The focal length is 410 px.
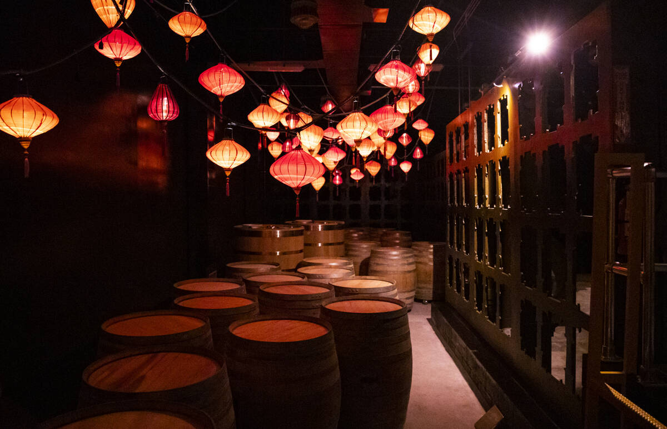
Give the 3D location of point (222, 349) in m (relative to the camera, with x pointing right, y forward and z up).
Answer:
(-0.60, 2.24, -0.74)

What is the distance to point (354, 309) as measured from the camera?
2465 millimetres

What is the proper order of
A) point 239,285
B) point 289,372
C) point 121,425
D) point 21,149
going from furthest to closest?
point 239,285 > point 21,149 > point 289,372 > point 121,425

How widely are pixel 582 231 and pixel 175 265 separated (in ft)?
11.8

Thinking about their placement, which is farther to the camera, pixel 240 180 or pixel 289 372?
pixel 240 180

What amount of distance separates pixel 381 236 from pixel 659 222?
16.6 ft

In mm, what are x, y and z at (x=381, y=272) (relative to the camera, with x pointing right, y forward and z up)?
(562, 4879, -681)

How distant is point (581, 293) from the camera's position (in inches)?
180

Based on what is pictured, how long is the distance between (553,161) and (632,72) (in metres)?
0.84

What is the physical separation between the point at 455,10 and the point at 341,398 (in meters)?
5.30

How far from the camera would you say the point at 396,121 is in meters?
4.66

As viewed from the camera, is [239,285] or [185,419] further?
[239,285]

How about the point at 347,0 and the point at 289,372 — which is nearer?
the point at 289,372

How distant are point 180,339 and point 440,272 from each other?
4660 millimetres

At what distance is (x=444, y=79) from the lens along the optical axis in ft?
27.2

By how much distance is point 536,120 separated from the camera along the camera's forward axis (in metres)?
2.74

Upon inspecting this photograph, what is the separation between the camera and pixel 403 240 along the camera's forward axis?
6.62 m

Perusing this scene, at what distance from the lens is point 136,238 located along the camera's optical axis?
3.42m

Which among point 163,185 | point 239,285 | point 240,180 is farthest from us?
point 240,180

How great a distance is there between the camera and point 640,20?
1901 mm

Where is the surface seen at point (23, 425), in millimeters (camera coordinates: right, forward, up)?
(-942, 1254, -643)

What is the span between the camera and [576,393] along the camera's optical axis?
228 centimetres

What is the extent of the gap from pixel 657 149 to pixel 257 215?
6.94 meters
